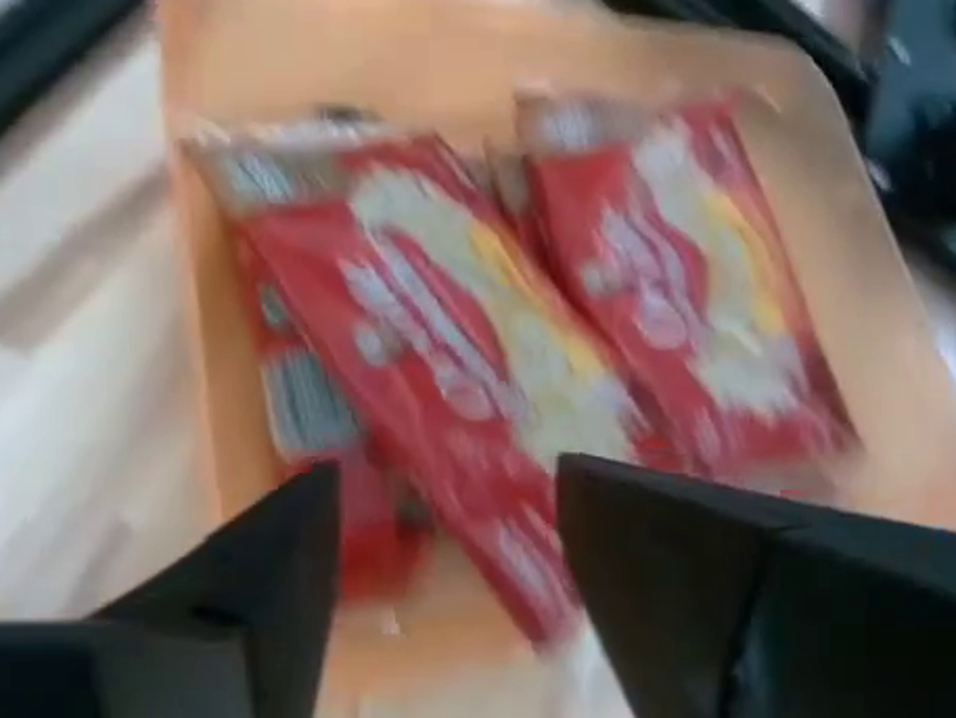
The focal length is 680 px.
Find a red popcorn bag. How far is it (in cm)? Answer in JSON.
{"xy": [664, 241], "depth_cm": 22.4}
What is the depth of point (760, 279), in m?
0.23
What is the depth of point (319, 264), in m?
0.17
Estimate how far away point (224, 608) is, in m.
0.06
